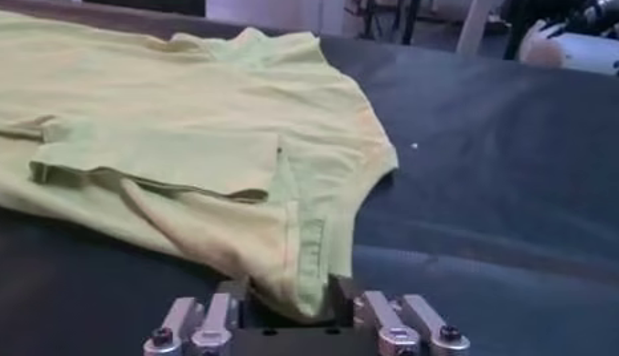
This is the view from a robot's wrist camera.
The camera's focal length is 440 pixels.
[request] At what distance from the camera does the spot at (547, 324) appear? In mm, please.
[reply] ~244 millimeters
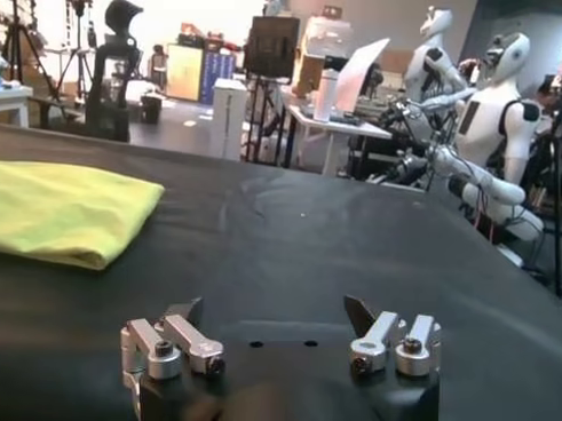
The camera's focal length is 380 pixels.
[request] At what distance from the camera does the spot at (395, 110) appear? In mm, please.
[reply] ~2638 millimeters
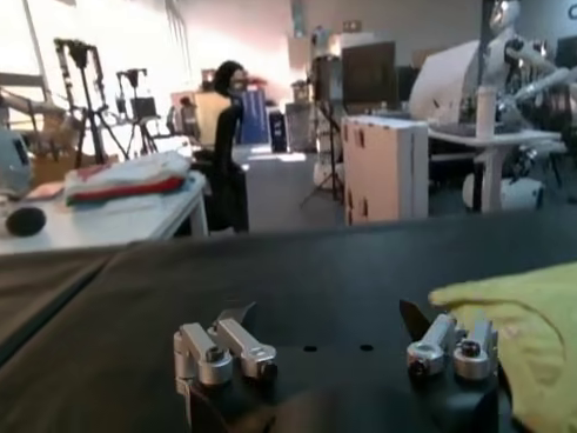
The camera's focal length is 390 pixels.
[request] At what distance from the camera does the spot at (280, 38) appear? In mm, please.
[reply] ~7346 millimeters
